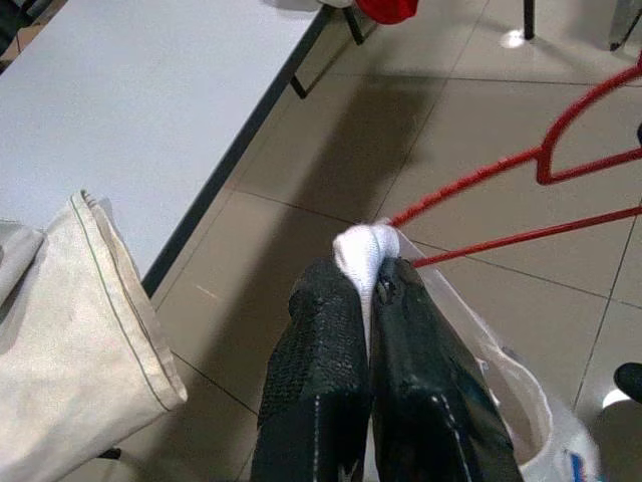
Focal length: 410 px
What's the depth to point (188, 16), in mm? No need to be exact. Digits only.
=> 495
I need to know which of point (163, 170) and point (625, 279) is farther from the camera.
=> point (625, 279)
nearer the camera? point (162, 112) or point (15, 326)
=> point (15, 326)
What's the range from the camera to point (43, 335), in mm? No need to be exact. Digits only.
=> 301
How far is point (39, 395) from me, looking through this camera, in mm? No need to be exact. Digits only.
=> 274
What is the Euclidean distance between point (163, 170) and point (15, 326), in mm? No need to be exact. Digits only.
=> 168
